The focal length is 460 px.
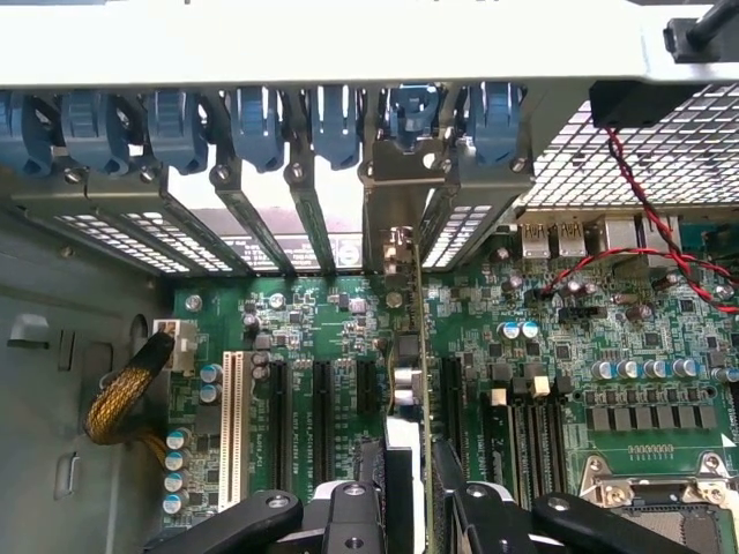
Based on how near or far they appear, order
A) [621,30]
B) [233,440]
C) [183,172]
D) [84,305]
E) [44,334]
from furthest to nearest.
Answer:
[233,440], [84,305], [44,334], [183,172], [621,30]

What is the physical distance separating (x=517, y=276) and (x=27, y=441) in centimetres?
20.9

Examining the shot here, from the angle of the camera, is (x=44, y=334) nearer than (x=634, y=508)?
Yes

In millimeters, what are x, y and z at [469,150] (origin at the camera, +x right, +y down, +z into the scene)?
(28, -36, 124)

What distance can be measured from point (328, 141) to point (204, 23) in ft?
0.127

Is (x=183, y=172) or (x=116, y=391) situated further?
(x=116, y=391)

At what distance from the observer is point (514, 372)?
222 millimetres

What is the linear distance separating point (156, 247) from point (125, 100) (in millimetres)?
70

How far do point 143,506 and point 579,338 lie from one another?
22.1 cm

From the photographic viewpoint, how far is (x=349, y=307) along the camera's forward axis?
22.8 centimetres

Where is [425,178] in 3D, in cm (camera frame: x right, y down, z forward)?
(1.5, -2.8, 12.3)

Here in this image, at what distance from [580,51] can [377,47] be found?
1.52 inches

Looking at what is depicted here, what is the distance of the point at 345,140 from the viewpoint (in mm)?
115

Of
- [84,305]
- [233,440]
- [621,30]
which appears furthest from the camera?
[233,440]

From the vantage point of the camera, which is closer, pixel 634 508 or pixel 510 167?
pixel 510 167

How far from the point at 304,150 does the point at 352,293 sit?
4.50 inches

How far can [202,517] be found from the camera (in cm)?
20.6

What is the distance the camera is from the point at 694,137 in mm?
143

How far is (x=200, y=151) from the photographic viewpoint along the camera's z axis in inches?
4.62

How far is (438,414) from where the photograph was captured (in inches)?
8.52

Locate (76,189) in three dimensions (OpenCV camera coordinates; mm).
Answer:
(-79, -25, 122)

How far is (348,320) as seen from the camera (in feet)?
0.744

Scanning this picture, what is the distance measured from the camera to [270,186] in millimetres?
130
